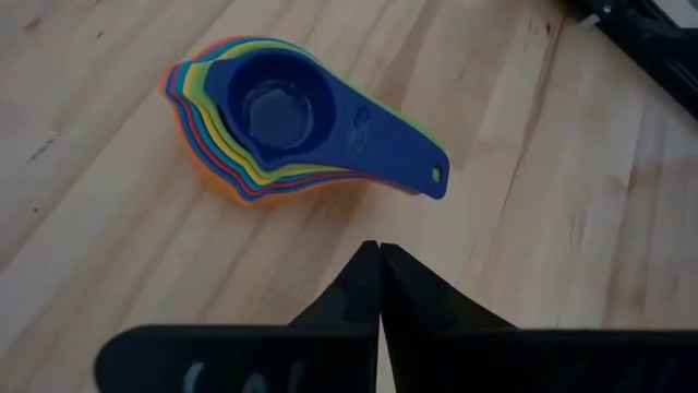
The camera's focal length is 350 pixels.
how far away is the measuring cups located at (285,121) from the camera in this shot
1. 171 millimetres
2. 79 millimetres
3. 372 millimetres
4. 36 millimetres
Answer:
1.
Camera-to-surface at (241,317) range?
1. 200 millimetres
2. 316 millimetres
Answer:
1.
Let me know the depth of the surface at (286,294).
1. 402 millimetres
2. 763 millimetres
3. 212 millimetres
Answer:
3.
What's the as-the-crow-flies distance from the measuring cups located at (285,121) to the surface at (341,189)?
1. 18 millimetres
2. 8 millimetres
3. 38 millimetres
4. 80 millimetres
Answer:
4.
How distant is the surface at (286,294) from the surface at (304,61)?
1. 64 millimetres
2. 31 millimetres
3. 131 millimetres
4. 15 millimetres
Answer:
3.
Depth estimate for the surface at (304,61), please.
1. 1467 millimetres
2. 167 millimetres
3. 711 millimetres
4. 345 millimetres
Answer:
2.
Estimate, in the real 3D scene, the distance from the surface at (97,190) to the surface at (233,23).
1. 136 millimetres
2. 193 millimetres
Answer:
1.
